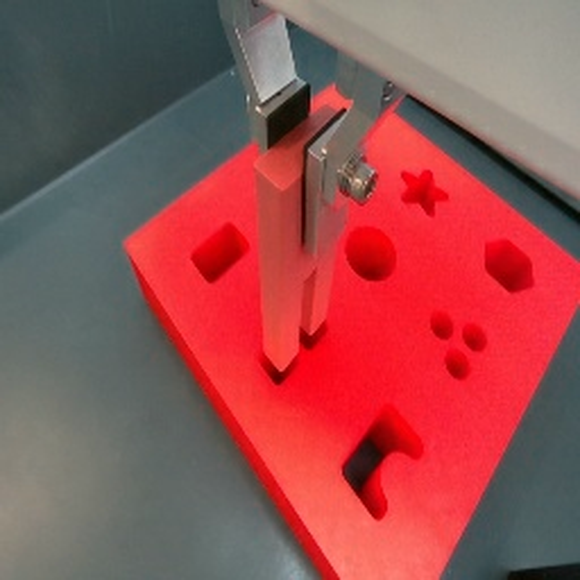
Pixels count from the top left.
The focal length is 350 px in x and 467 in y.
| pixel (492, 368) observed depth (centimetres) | 20.6 |
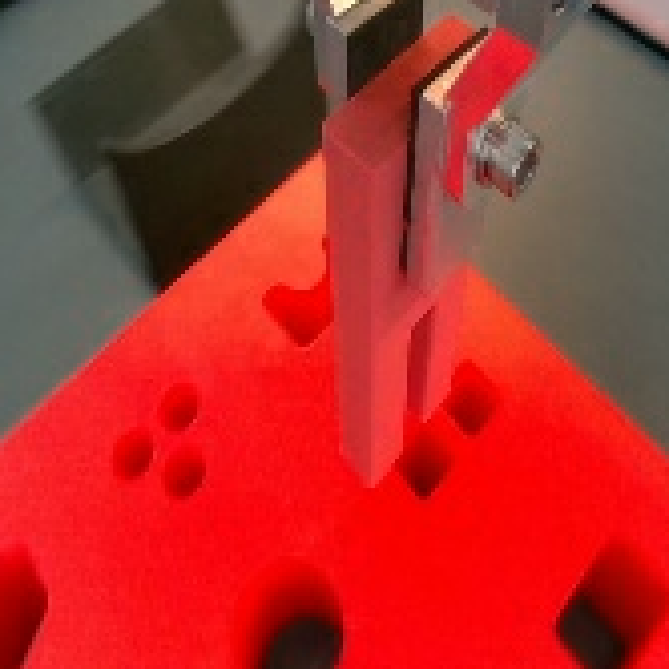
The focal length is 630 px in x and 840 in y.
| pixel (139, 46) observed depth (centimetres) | 35.5 |
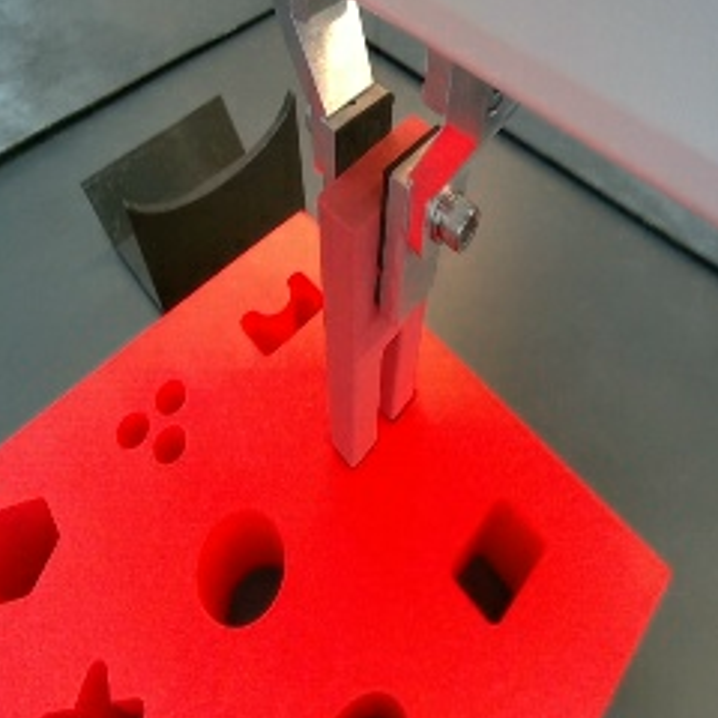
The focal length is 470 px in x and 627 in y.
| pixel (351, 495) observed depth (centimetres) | 19.6 |
